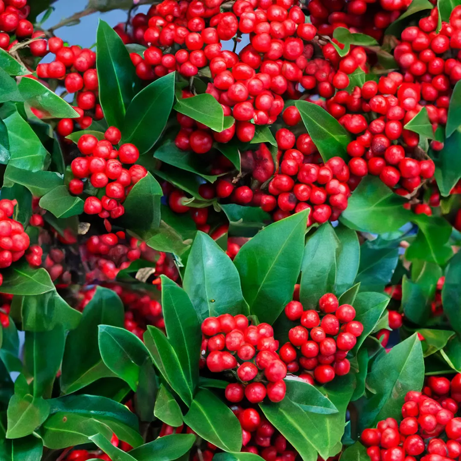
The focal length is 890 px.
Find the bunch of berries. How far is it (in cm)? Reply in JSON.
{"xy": [322, 338], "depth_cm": 50.7}
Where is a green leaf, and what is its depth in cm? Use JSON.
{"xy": [182, 328], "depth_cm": 50.5}
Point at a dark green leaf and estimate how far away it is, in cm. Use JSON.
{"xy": [272, 266], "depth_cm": 53.0}
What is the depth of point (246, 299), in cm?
53.6
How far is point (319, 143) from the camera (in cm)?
56.4
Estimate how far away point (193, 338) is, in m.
0.51
